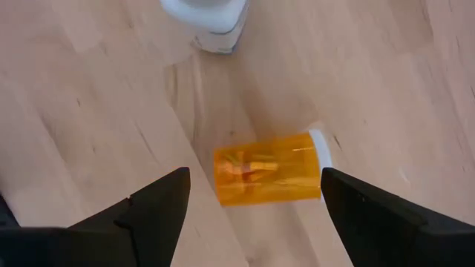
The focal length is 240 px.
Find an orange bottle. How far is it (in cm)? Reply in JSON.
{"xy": [268, 171], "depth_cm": 14.9}
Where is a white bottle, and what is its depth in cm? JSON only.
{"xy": [215, 17], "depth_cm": 10.2}
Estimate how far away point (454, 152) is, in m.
0.173
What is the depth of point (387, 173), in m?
0.175
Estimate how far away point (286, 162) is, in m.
0.145
